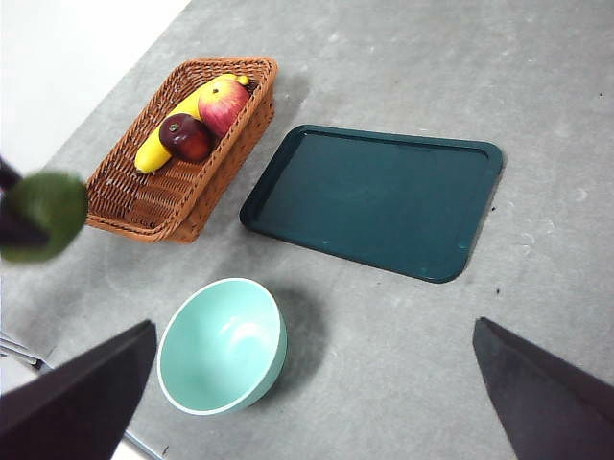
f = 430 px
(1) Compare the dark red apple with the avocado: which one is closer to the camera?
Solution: avocado
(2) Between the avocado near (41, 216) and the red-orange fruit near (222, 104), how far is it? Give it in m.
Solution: 0.307
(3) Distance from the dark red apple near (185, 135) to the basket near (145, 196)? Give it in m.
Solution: 0.113
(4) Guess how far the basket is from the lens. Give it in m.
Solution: 0.598
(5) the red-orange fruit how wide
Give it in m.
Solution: 0.068
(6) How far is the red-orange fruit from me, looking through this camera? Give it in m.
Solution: 0.546
